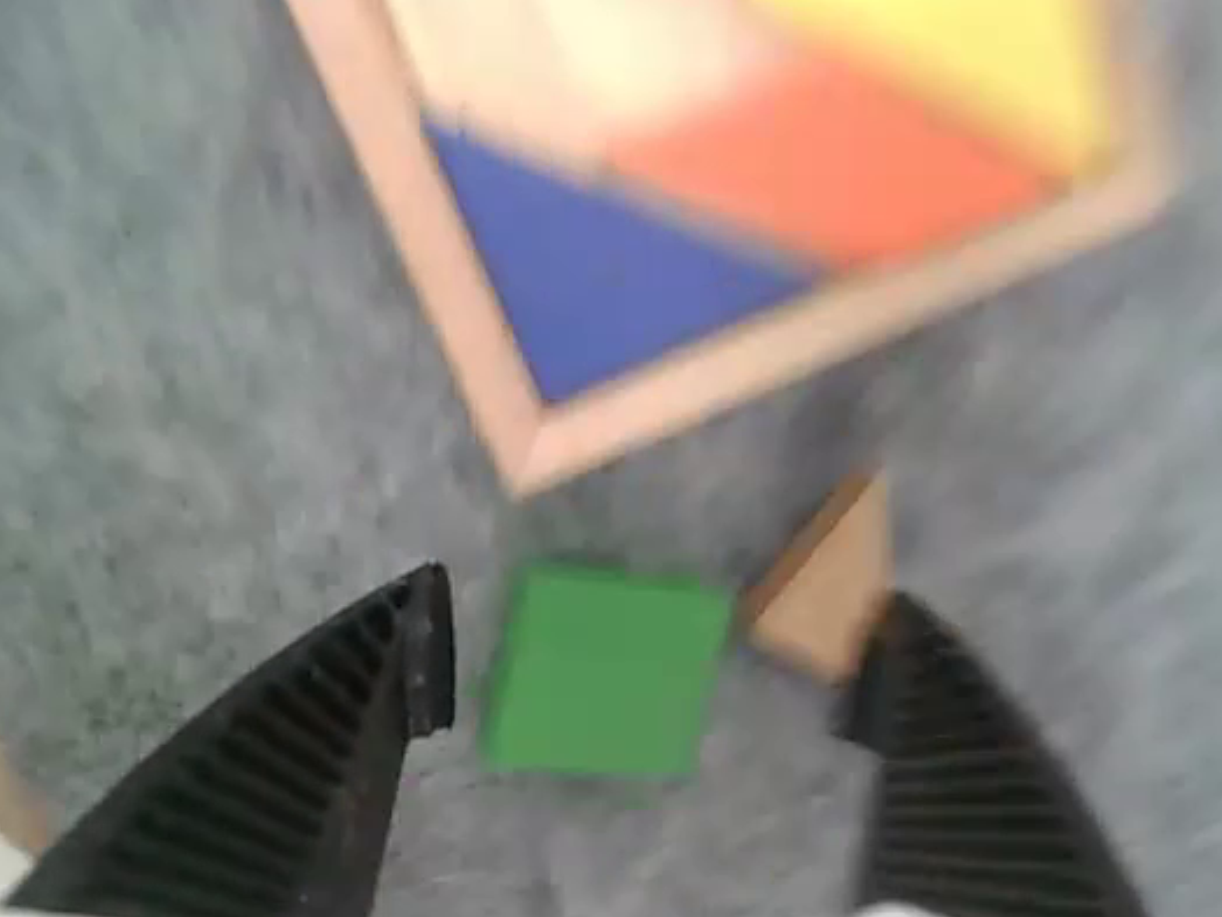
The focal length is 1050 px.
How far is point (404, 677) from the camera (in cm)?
11.7
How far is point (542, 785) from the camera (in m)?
0.190
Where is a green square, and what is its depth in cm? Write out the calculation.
Pixel: (605, 670)
Opposite edges: (496, 659), (713, 689)
Size in the image = sqrt((713 - 496)^2 + (689 - 659)^2) = 219 px
Real size: about 3.9 cm
Depth = focal length * real size / size in the image = 1050 * 3.9 / 219 = 18.7 cm
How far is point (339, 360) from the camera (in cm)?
16.1
